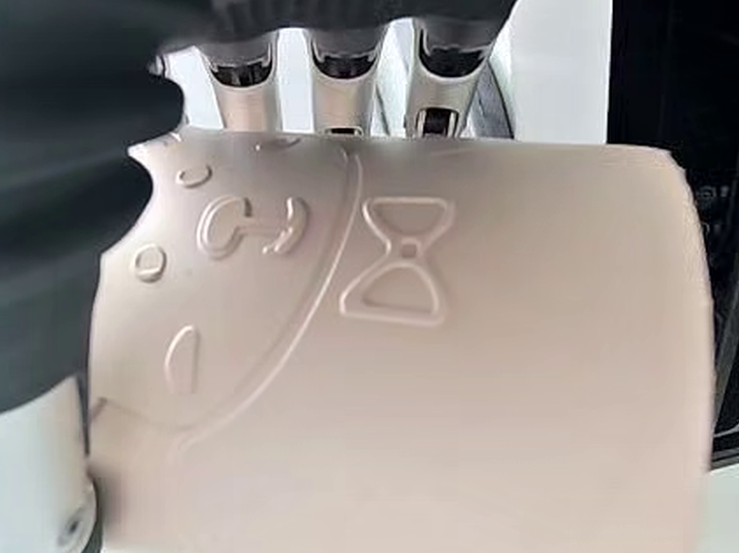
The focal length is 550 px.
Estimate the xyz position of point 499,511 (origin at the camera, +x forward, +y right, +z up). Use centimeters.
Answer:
(7.7, 1.7, -3.1)

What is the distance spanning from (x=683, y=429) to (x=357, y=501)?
0.144 ft

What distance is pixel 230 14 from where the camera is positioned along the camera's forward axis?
77mm

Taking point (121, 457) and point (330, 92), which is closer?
point (121, 457)

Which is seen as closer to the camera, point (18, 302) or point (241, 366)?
point (18, 302)

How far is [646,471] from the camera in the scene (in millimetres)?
77

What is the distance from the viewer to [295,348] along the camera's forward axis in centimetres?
8.5

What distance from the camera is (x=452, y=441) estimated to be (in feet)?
0.255

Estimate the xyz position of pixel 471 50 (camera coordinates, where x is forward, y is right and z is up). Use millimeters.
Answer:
(111, 20, 45)

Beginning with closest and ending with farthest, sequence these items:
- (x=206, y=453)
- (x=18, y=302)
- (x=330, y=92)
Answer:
(x=18, y=302) < (x=206, y=453) < (x=330, y=92)

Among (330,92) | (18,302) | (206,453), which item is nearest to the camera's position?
(18,302)

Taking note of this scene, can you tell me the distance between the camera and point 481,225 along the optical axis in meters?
0.089

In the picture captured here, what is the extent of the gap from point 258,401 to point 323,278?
2.2 centimetres

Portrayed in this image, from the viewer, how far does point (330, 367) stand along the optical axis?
82mm

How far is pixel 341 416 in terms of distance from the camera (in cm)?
8.0

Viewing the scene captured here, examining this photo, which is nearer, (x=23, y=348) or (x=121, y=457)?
(x=23, y=348)

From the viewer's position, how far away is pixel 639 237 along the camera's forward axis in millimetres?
85

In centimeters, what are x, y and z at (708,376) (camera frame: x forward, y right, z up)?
(7.9, 4.5, -1.3)

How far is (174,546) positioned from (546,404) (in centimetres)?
6.1

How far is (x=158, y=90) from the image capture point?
0.181 ft

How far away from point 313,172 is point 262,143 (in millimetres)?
12

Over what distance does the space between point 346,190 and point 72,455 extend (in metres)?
0.058

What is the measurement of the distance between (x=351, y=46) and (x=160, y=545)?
9.8 centimetres
